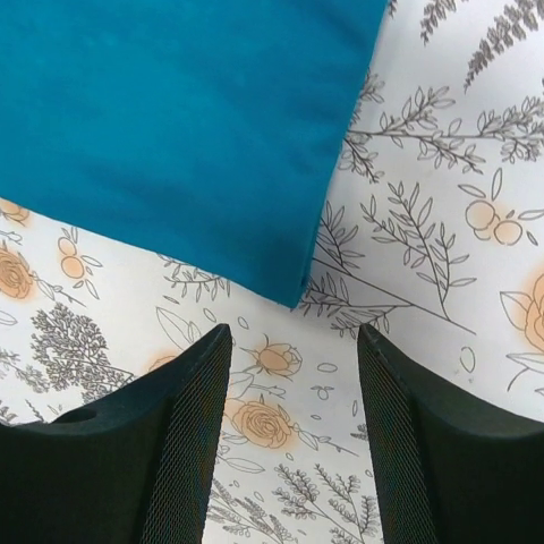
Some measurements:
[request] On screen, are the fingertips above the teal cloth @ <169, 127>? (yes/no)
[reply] No.
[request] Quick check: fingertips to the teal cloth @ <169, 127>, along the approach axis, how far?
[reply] Looking down the gripper's axis, the fingertips are behind the teal cloth @ <169, 127> by 2.4 inches.
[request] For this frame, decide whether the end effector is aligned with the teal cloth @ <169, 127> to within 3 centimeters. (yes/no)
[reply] No.
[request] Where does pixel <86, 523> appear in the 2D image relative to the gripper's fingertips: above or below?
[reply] In the 2D image, pixel <86, 523> is below the gripper's fingertips.
